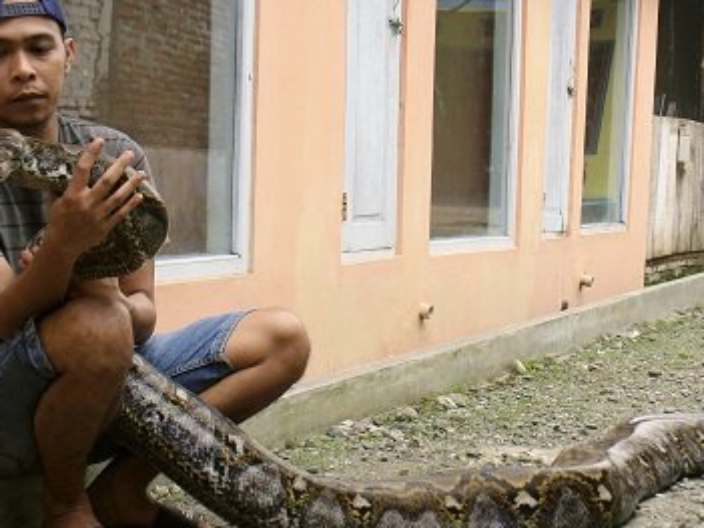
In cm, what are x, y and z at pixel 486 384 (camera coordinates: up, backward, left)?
(-75, -826, -83)

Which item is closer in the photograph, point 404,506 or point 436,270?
point 404,506

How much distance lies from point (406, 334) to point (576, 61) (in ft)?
12.8

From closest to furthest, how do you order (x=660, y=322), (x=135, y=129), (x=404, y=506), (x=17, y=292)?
(x=17, y=292) → (x=404, y=506) → (x=135, y=129) → (x=660, y=322)

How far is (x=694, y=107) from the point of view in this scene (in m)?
15.5

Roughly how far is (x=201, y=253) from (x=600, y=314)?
16.6 feet

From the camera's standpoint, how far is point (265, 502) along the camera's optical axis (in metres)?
4.16

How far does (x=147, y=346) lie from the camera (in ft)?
14.6

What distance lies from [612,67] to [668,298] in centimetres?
226

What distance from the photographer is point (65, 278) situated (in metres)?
3.58

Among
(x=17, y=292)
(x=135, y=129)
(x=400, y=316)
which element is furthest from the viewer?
(x=400, y=316)

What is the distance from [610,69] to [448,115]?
3743 millimetres

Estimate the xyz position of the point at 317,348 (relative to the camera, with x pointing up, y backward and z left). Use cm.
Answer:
(-45, -715, 18)

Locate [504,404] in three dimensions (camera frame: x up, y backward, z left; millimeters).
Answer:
(-807, -7639, -876)

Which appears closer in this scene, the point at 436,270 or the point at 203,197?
the point at 203,197

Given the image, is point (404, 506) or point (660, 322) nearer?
point (404, 506)

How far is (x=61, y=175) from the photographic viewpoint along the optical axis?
3557 millimetres

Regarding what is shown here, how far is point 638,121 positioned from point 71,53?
31.1 ft

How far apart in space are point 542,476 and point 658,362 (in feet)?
17.1

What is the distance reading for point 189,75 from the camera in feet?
20.7

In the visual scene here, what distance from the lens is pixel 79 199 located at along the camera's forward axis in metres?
3.39

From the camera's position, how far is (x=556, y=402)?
7.78m

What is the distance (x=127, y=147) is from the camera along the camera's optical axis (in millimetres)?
4240
